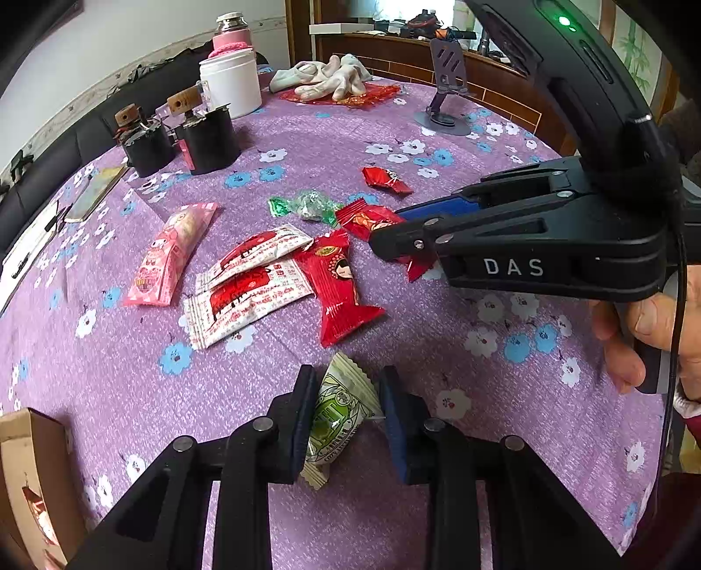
Input: What depth would a depth sensor at the camera report for the small red packet @ (386, 179)? A rough figure will do.
Output: Approx. 19 centimetres.
Input: Please tell me the depth of the green-and-white snack packet @ (339, 407) as seen from the camera. A rough figure will do.
Output: Approx. 10 centimetres.
Input: how far between the pink packet @ (171, 254) and the grey phone stand @ (446, 88)
A rough figure will do.
Output: Approx. 34 centimetres.
Input: What's the distance from my viewpoint to the point at (332, 322)? A rough figure will do.
Output: Approx. 13 centimetres.
Input: Could you tell me how far apart the small red packet @ (386, 179) and the green-and-white snack packet @ (339, 407) really are? A rough figure will do.
Output: Approx. 16 centimetres.
Input: Estimate depth: the grey phone stand @ (446, 88). A rough figure will do.
Output: Approx. 24 centimetres.
